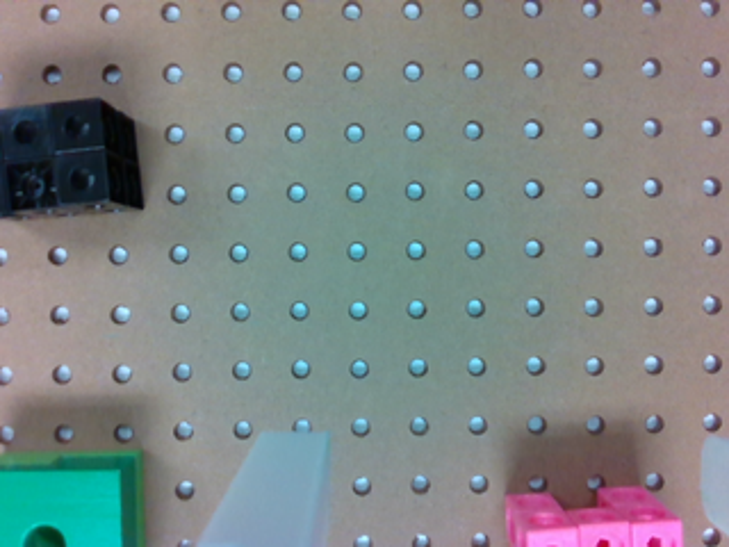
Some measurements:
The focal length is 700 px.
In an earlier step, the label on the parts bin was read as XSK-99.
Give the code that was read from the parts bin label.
XSK-99

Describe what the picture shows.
A tan pegboard with rows of holes is seen from above, with black blocks at the left, a green block with a round hole at the lower left, pink blocks at the bottom right, and pale gripper fingers at the bottom and right edges.

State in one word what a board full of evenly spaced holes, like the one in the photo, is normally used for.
Hanging

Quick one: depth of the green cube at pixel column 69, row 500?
About 26.8 cm.

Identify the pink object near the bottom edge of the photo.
It is a group of pink plastic interlocking cubes.

